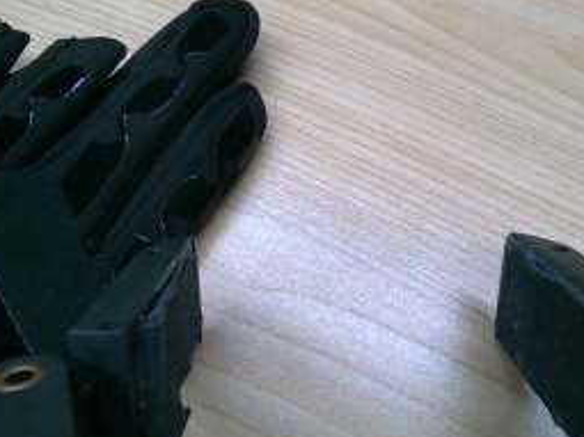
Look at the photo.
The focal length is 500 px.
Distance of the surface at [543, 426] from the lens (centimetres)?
9.8
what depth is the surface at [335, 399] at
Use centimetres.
10.1
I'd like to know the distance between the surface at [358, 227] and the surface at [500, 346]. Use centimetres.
4.2
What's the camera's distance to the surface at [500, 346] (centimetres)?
10.6
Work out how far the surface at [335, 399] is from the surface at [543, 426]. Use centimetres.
4.3
